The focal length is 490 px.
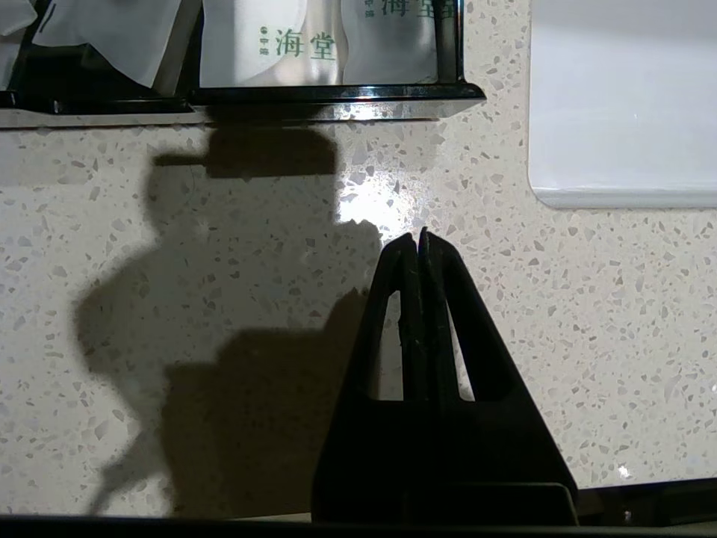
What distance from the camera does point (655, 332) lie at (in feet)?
0.70

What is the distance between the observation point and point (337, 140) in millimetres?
192

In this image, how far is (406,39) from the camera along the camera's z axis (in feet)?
0.51

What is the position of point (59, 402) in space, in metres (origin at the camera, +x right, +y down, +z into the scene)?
(-0.117, 0.052, 0.193)

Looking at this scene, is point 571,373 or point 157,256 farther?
point 571,373

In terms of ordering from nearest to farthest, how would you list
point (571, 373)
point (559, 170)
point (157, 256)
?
point (157, 256), point (571, 373), point (559, 170)

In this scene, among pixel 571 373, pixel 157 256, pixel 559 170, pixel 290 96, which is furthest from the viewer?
pixel 559 170

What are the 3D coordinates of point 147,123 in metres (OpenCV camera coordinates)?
(-0.077, -0.053, 0.181)

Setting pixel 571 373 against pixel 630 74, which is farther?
pixel 630 74

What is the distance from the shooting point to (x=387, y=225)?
0.20 metres

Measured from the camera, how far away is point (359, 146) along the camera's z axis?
193mm

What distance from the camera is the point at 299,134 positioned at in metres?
0.19

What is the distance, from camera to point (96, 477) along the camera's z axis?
0.20 meters

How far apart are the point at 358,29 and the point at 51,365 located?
0.17m

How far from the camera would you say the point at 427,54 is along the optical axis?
15.5cm

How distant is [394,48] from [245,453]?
0.17 m

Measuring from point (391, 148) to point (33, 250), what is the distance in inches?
5.57

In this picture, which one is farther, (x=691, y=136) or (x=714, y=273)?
(x=691, y=136)

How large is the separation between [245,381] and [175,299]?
4.3 centimetres

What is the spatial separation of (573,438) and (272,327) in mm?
143

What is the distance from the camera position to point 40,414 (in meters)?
0.19

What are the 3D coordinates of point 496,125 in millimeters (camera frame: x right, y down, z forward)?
(57, -59, 197)

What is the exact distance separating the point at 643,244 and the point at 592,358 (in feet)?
0.18
